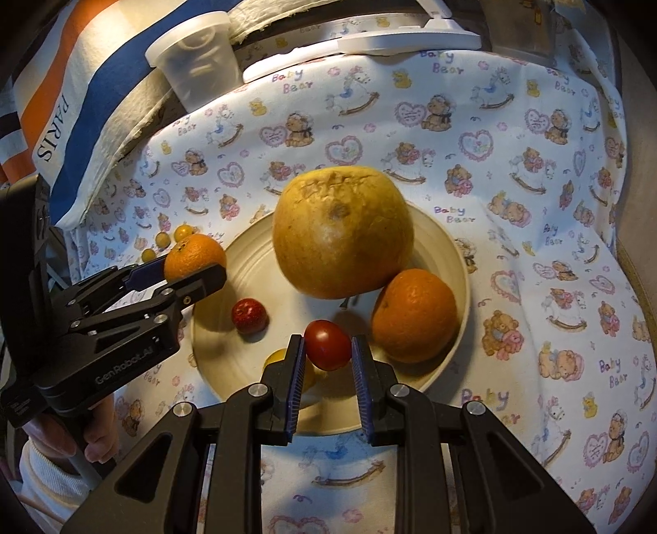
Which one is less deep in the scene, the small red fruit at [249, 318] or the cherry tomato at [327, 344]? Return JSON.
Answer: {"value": "cherry tomato"}
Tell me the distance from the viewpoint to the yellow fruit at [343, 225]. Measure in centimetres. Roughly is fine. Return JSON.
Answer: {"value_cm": 11}
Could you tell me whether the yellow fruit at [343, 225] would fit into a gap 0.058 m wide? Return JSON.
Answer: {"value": false}
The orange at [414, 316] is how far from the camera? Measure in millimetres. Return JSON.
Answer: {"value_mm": 110}
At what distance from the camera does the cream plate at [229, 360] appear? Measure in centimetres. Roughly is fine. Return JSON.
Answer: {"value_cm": 16}
